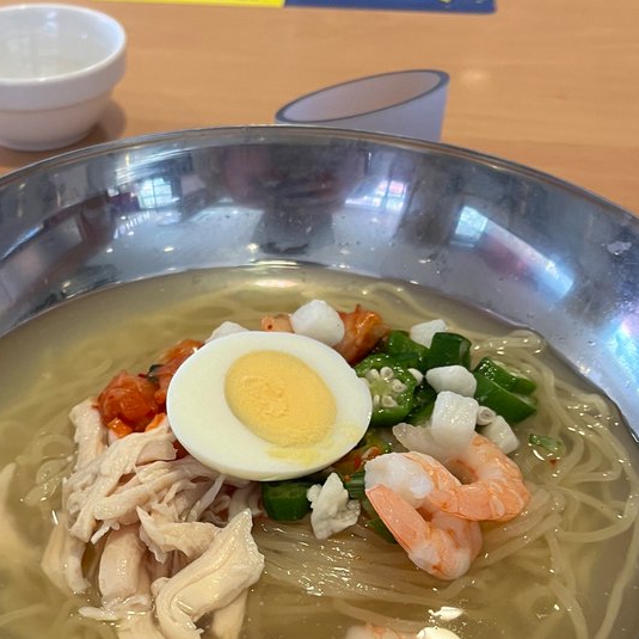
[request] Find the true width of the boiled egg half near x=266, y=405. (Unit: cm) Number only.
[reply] 4.3
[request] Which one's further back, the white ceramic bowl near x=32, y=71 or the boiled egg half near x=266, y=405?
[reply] white ceramic bowl
